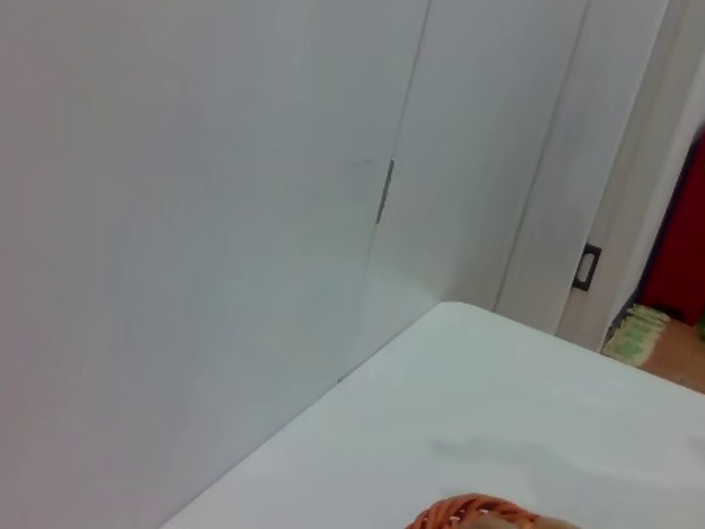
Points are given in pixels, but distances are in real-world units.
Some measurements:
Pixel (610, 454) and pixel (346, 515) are 20.8 centimetres apart.
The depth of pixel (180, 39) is 34.1 centimetres.
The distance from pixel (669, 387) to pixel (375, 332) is 24.0 centimetres.
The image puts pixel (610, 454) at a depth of 62.9 centimetres.
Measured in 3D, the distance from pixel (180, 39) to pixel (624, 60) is 93.4 centimetres.
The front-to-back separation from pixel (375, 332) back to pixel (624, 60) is 50.2 centimetres.
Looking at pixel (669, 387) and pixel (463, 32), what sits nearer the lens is pixel (463, 32).
